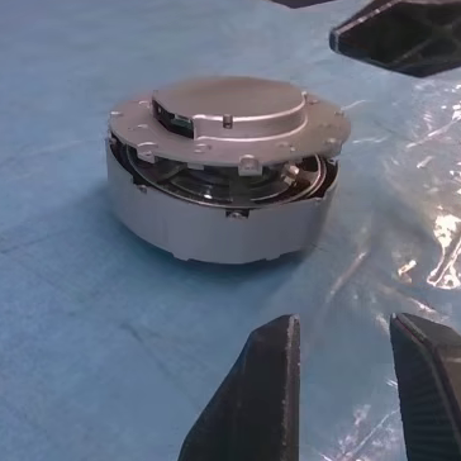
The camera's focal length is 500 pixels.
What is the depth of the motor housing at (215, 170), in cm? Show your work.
True size ≈ 8.7 cm
Endpoints: (108, 170), (337, 170)
Apparent size = 337 − 108 = 229 px
Depth = focal length × true size / apparent size = 500 × 8.7 / 229 = 19.0 cm
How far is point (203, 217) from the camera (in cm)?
17.4
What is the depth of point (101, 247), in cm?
19.2
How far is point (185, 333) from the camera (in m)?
0.17
